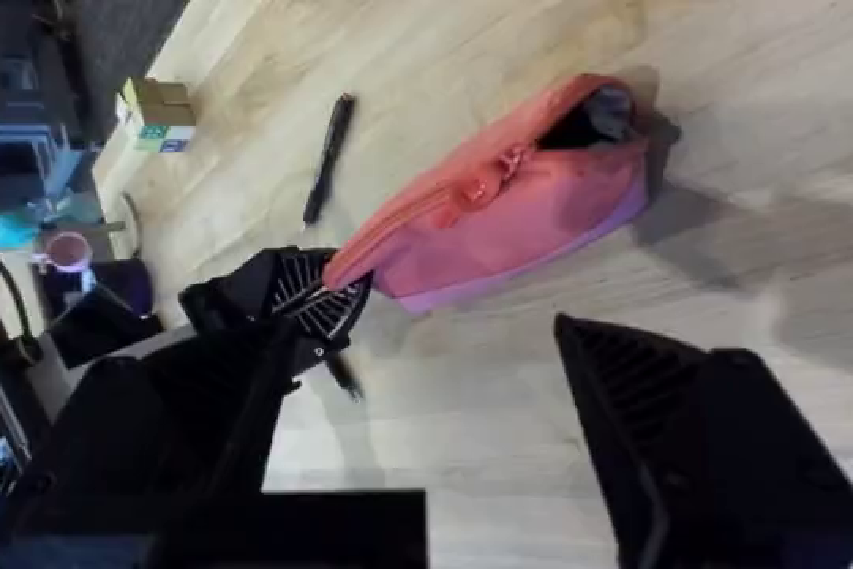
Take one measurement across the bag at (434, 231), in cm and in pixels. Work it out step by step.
Physical size ≈ 21.3 cm
Endpoints: (325, 286), (637, 130)
Size in the image = √((637 − 325)² + (286 − 130)²) = 349 px
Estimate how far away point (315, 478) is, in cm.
63.8
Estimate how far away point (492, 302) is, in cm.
41.1
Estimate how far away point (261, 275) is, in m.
0.404
